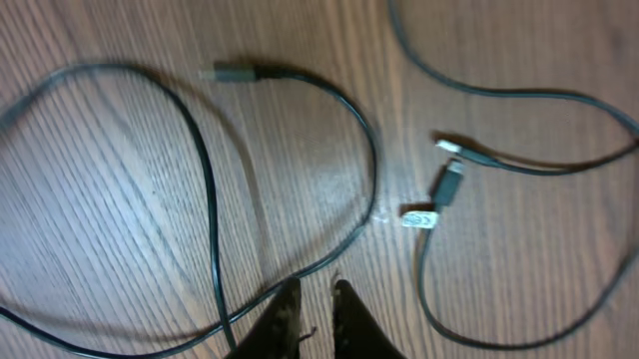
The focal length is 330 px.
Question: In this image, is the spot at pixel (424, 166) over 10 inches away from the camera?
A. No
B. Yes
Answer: A. No

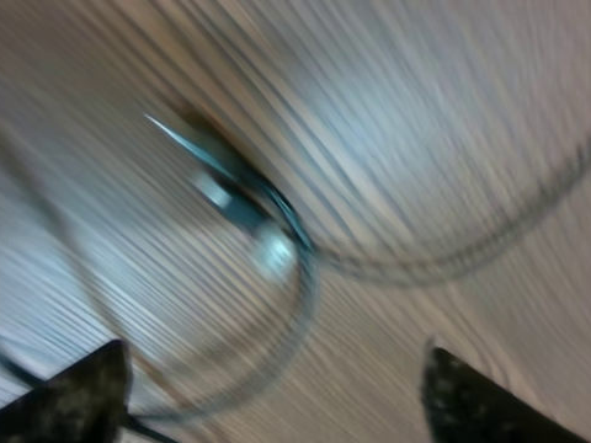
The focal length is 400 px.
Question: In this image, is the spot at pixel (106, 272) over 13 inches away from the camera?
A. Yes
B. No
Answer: B. No

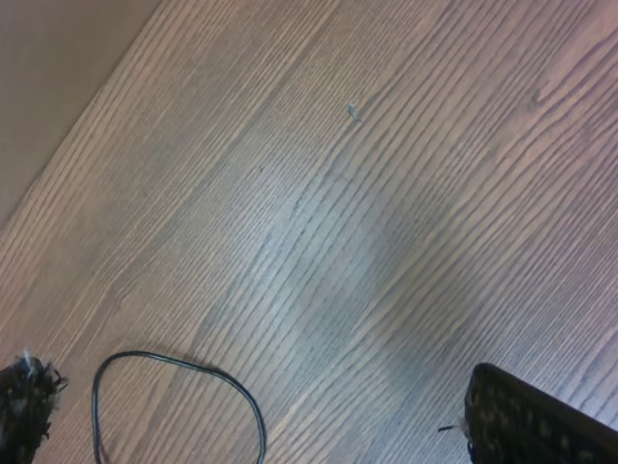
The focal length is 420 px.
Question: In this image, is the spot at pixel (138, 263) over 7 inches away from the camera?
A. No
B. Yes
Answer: B. Yes

